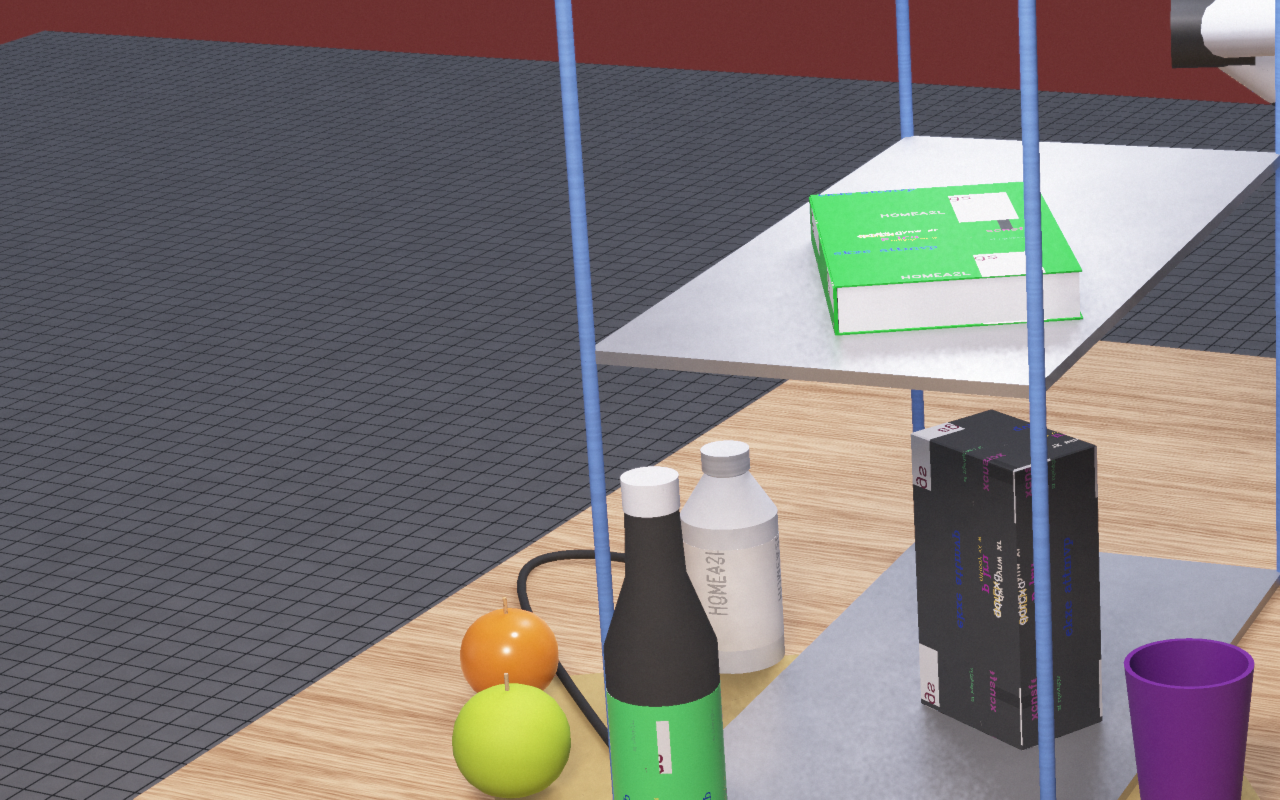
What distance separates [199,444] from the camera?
15.731 ft

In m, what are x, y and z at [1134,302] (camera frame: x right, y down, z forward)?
(0.265, -0.052, 1.730)

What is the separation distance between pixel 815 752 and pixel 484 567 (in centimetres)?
239.3

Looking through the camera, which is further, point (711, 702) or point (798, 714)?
point (798, 714)

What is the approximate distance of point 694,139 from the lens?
6.43 m

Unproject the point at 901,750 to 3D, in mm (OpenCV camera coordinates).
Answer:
(150, 202, 1854)

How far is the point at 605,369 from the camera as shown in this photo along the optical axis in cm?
501.9

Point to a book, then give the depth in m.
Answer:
(936,259), 1.718 m

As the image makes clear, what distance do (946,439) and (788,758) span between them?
0.20 meters

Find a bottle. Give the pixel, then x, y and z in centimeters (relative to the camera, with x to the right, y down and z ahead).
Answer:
(735, 559), at (5.8, 9.8, 197.1)

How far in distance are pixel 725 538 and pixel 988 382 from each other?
1.303 feet

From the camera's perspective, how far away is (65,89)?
23.843ft

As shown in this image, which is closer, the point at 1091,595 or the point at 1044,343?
the point at 1044,343

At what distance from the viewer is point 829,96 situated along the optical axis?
22.031 feet

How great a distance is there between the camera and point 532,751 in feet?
5.94

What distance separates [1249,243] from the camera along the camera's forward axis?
17.923 ft

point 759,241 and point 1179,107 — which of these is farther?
point 1179,107

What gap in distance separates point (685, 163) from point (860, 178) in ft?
13.97

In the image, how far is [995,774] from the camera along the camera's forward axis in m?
1.82
